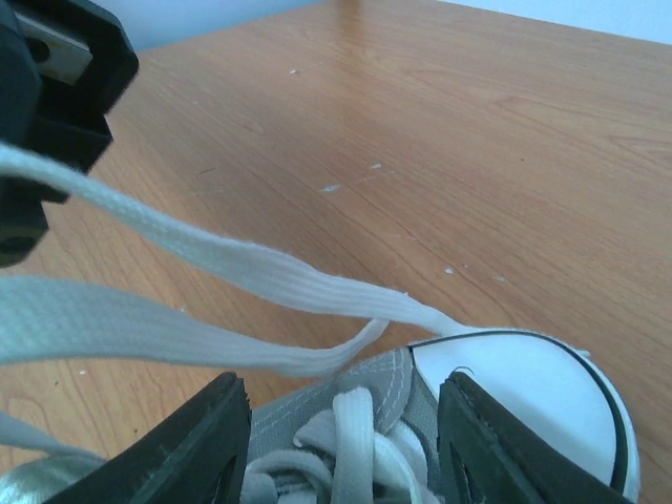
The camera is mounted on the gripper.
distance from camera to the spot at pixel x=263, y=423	0.118 m
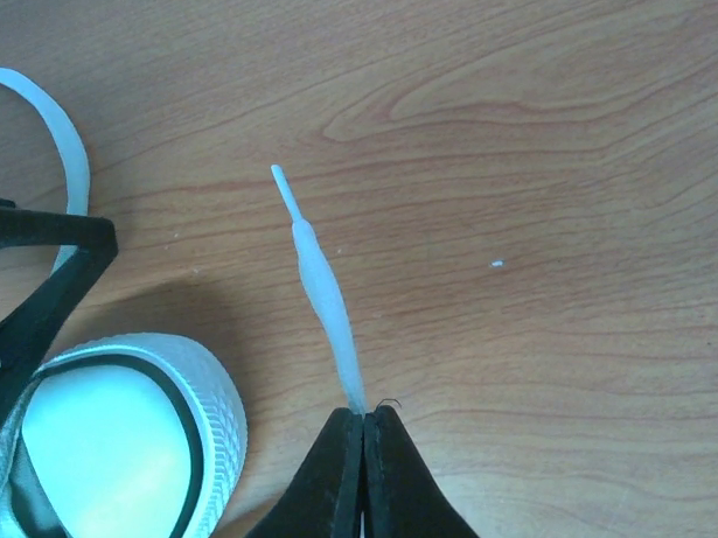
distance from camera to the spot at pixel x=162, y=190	0.186 m
